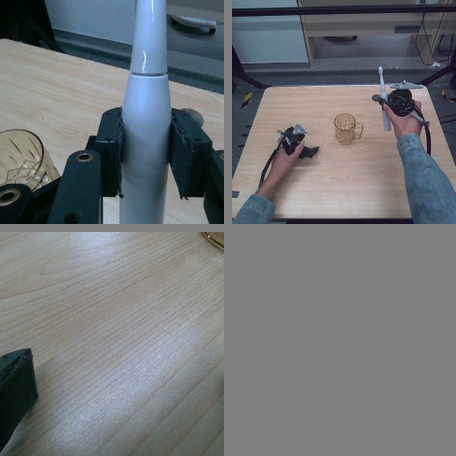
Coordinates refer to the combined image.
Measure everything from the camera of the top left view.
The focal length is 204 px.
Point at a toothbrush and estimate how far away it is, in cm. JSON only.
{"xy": [146, 116], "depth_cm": 8.6}
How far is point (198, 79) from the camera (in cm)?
130.0
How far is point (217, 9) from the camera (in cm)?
111.6
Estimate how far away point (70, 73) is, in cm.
44.6
